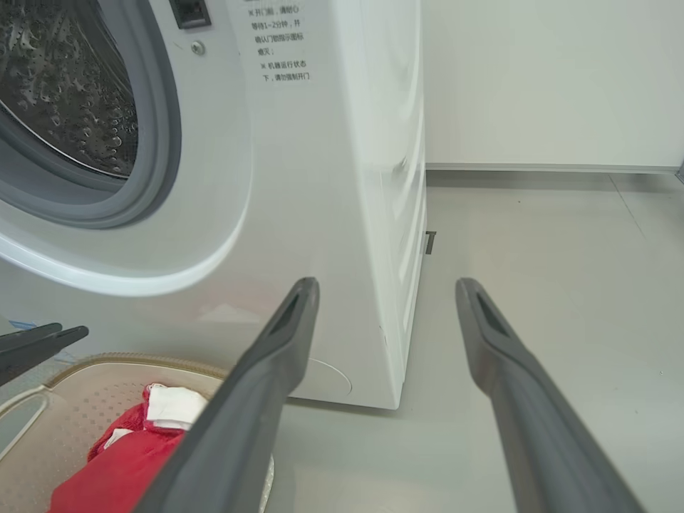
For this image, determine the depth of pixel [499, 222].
About 0.738 meters
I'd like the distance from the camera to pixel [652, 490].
About 0.333 meters
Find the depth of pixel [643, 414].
About 0.394 meters
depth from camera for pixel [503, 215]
About 0.756 meters
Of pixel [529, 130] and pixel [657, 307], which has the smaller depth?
Pixel [657, 307]
